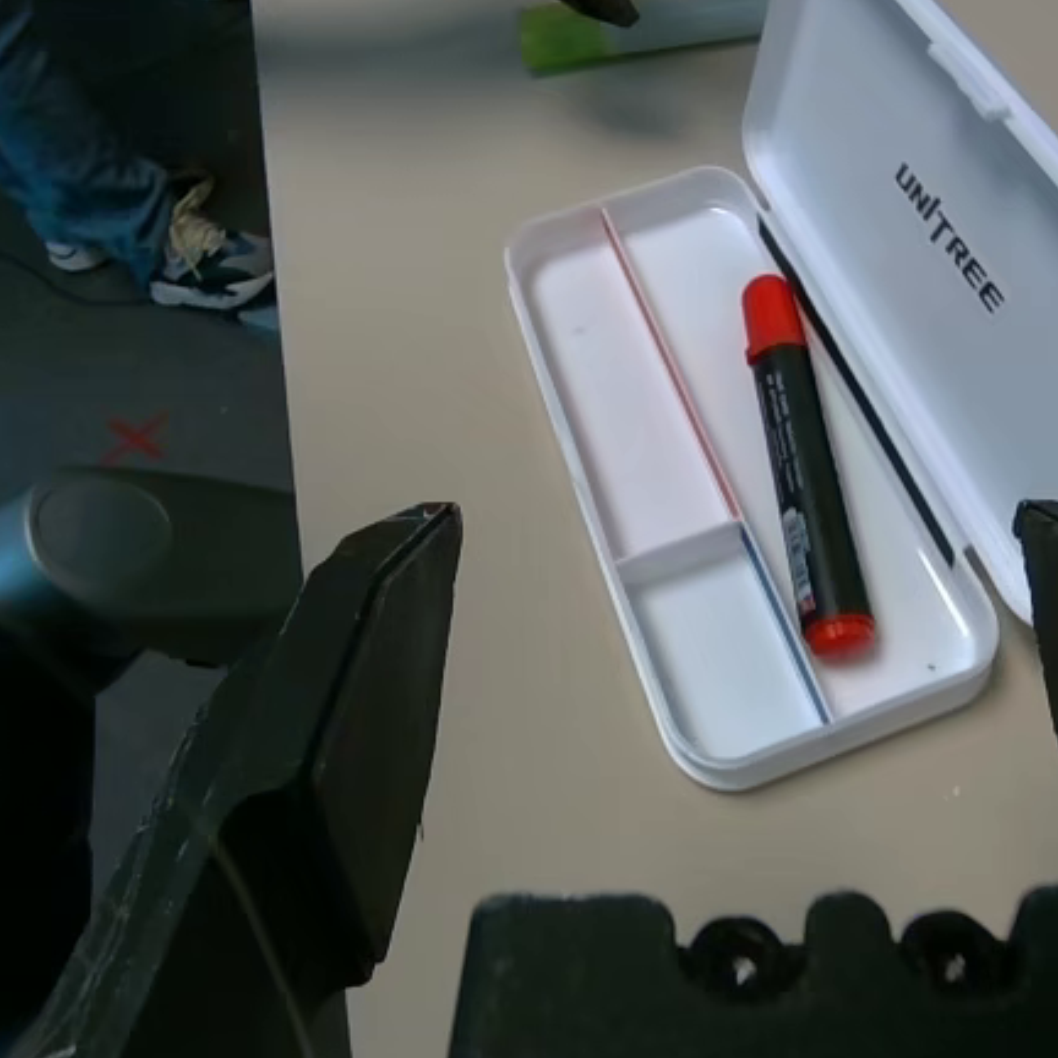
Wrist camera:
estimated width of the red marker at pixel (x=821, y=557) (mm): 17
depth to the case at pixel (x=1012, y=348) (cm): 22.7
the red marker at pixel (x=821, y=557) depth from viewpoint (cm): 24.5
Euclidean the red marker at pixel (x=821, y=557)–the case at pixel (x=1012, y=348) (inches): 2.7
